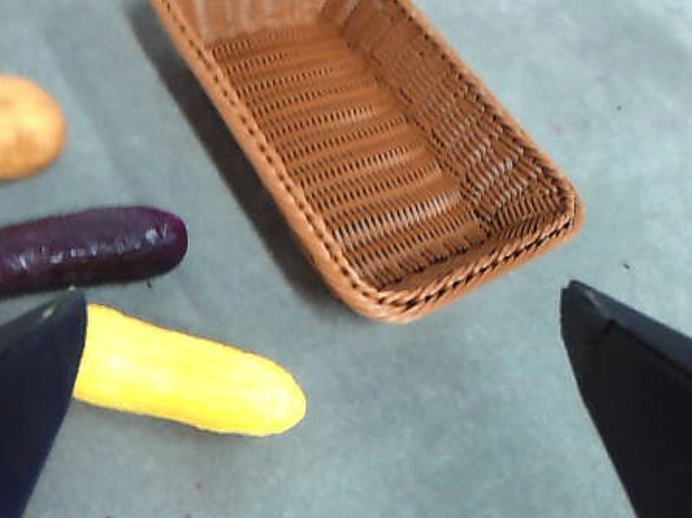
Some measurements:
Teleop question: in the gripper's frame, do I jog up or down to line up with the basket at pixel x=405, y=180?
down
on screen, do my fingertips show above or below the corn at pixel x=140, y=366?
above
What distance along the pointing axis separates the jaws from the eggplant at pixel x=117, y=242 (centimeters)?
approximately 21.9 cm
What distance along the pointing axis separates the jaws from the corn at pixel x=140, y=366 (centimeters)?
approximately 16.2 cm
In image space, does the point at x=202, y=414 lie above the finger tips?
no
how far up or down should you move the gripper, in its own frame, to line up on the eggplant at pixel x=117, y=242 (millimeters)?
down: 96 mm
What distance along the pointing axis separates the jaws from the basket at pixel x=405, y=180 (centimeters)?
approximately 35.3 cm
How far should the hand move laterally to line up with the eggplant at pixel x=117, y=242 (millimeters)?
left: 110 mm
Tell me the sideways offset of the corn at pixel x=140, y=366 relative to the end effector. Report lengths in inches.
left: 3.4 in
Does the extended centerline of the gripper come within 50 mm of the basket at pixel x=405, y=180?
no
